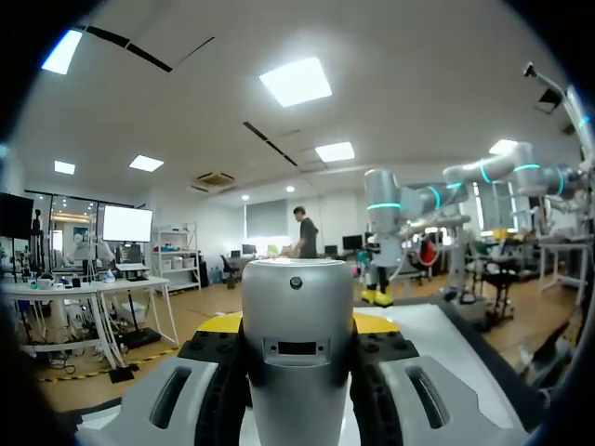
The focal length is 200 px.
Give me the depth of the point at x=280, y=381. In centimetres, please. Round it. Don't use digits.
=> seven centimetres
Give me the depth of the probe at x=297, y=373. In centimetres, please. Round it. Don't use digits.
=> seven centimetres
Give me the depth of the point at x=320, y=117. In centimetres, please. Round it. Don't use digits.
=> two hundred thirty-one centimetres
Give me the depth of the point at x=302, y=335. In centimetres, please. Round it. Don't use digits.
=> seven centimetres
Give me the depth of the point at x=165, y=134. In centimetres, please. Round it. Don't use digits.
=> two hundred seven centimetres
Give me the depth of the point at x=418, y=306. In centimetres, please. Round it. Don't use digits.
=> sixty-three centimetres
In this picture, how far from the camera is the point at x=191, y=246? In centimetres, please. Round it. Don't use digits.
=> four hundred sixty-four centimetres
How far away from the viewer does the point at x=360, y=176 sit? In centimetres, please. Round it. Don't use digits.
=> four hundred thirty-five centimetres
